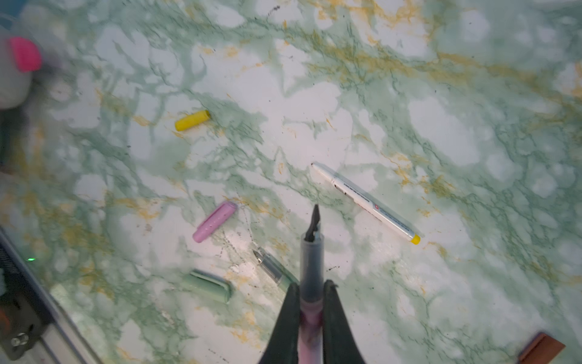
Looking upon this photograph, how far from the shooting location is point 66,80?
26.7 centimetres

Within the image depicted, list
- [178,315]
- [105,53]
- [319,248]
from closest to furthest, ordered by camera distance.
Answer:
[319,248]
[178,315]
[105,53]

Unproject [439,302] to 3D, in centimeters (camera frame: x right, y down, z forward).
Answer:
(13.4, 11.5, 20.0)

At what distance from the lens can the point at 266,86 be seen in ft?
0.765

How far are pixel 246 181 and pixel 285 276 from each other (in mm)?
106

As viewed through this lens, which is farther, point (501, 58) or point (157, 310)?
point (157, 310)

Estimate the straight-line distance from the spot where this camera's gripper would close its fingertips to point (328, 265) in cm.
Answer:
12.8

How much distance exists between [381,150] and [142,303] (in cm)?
32.0

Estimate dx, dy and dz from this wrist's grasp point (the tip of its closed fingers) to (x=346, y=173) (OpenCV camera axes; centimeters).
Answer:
(4.6, -5.6, 12.2)

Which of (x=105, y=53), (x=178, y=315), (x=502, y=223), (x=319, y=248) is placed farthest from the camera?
(x=105, y=53)

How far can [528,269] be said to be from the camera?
19.2cm

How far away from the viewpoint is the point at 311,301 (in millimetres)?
80

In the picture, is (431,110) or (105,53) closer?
(431,110)

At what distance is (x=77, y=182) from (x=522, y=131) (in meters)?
0.509

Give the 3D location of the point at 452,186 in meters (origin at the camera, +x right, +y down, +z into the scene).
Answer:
(0.150, 0.008, 0.204)

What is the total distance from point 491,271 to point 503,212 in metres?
0.055

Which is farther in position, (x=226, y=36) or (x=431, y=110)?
(x=226, y=36)

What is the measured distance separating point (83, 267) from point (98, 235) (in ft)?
0.135

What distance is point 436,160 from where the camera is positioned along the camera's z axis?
0.678ft

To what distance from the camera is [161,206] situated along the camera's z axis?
0.243m

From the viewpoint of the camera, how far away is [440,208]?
0.204 metres

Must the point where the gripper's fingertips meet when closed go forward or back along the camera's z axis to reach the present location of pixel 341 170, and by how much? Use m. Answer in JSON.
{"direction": "forward", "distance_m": 0.123}

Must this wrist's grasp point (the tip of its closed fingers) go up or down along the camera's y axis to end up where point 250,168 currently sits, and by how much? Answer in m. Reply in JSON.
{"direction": "up", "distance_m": 0.061}

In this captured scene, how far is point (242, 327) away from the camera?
22.3 cm

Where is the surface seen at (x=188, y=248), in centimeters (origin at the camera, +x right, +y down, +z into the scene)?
(-13.3, 7.6, 23.6)

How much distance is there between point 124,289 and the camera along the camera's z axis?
0.800 feet

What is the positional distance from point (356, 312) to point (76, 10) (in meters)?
0.497
